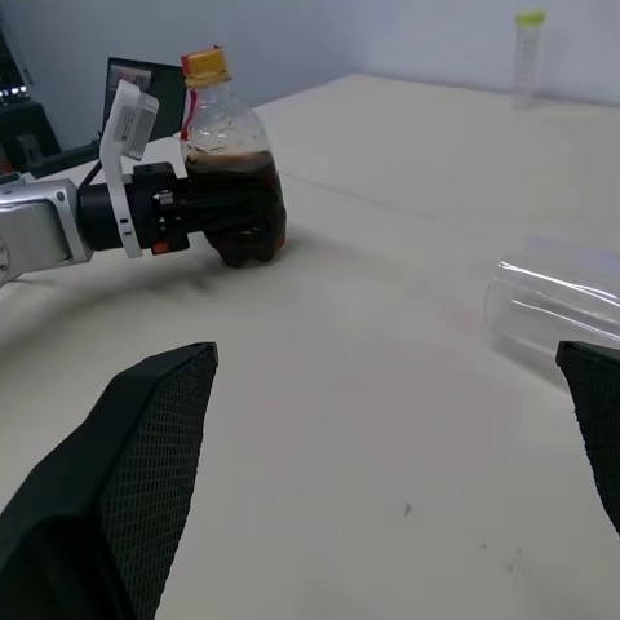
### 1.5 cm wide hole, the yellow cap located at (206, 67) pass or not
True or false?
false

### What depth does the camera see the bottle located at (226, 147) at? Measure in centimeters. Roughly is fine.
37 cm

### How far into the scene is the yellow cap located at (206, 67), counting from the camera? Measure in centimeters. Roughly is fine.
35 cm

